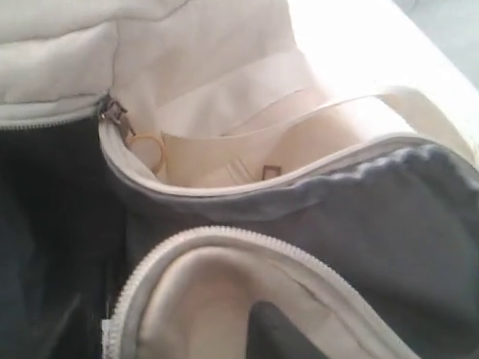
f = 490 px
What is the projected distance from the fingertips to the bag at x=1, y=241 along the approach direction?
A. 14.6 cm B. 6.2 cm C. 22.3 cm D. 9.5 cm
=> A. 14.6 cm
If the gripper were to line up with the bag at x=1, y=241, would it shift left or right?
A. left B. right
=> A. left
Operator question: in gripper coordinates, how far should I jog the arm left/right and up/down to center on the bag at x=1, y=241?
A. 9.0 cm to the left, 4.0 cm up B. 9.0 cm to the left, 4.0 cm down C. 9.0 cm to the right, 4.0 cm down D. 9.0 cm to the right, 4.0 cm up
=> B. 9.0 cm to the left, 4.0 cm down
